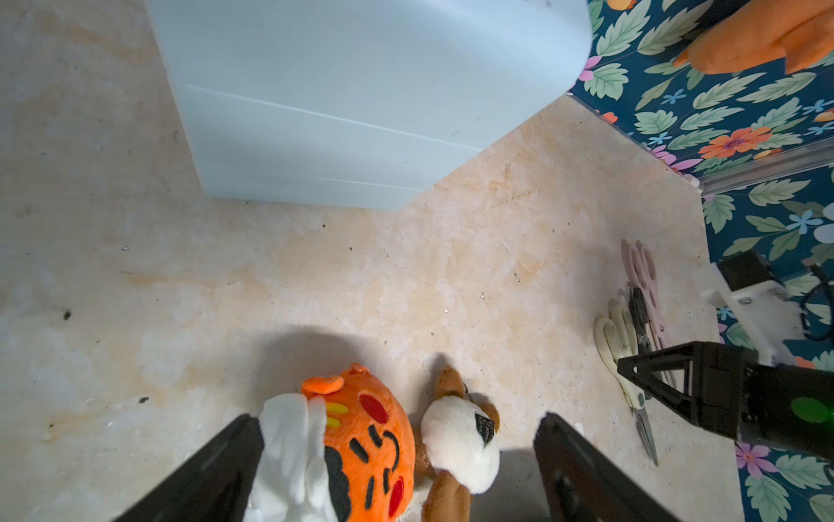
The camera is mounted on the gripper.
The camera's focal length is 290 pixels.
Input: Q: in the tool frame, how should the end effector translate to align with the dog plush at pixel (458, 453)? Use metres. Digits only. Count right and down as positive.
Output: (+0.039, +0.114)
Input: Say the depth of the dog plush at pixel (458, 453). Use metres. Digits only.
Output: 0.202
